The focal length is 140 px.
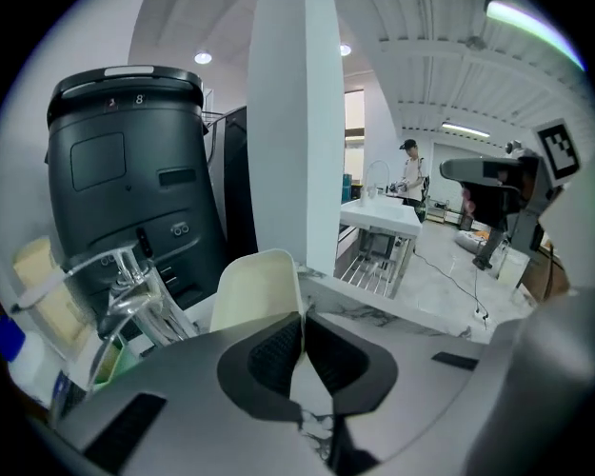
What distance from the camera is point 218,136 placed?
622 mm

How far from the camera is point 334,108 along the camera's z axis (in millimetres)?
318

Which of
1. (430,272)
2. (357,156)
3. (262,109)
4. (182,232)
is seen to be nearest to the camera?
(262,109)

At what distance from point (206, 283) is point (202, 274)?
0.039 m

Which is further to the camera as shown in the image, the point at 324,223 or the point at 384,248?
the point at 384,248

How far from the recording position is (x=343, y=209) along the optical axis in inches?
31.17

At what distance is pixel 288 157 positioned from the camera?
32.3 centimetres

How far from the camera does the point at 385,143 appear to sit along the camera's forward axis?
3592mm

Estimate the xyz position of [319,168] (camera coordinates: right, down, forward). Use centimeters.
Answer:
(5.4, -17.2, 33.5)

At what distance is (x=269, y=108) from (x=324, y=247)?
0.446m

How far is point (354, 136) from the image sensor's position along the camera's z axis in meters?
4.212

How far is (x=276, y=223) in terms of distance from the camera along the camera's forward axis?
0.430 metres

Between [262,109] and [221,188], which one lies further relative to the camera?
[221,188]

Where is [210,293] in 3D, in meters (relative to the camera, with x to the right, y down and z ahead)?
(-0.337, 0.215, 0.491)

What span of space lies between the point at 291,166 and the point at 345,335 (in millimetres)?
347

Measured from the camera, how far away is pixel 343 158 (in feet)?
1.406

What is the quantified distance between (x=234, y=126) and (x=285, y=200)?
0.543 metres
